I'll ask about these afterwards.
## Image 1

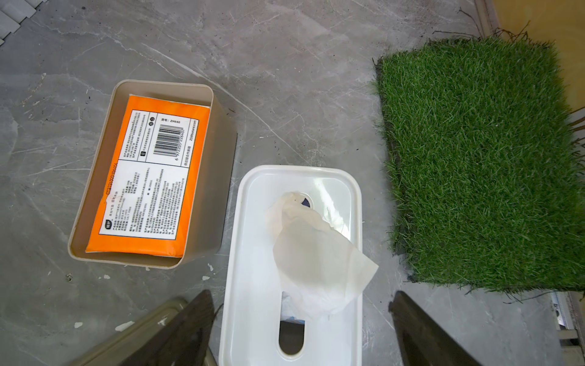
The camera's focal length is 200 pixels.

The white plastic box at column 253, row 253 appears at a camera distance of 20.2cm.
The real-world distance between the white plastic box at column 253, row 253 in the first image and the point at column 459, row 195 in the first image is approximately 26.5cm.
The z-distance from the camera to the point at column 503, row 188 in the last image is 26.4cm.
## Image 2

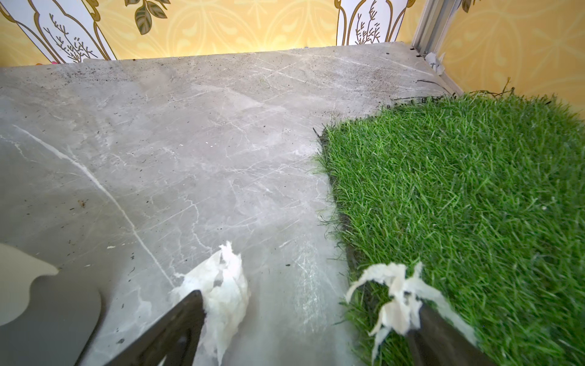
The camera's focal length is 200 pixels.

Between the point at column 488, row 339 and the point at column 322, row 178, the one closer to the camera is the point at column 488, row 339.
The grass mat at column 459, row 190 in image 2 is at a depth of 16.3cm.
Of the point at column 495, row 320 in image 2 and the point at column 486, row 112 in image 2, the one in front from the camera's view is the point at column 495, row 320 in image 2.
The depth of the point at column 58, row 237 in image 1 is 28.8cm.
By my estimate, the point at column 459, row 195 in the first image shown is 26.5cm from the camera.
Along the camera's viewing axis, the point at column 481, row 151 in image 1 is 28.0cm out.
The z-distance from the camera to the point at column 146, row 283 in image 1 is 27.5cm.
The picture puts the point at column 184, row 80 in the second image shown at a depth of 32.6cm.
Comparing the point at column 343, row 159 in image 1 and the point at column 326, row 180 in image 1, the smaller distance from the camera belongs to the point at column 326, row 180 in image 1.
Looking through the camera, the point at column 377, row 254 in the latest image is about 13.9cm away.
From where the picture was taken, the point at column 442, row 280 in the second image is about 12.5cm away.
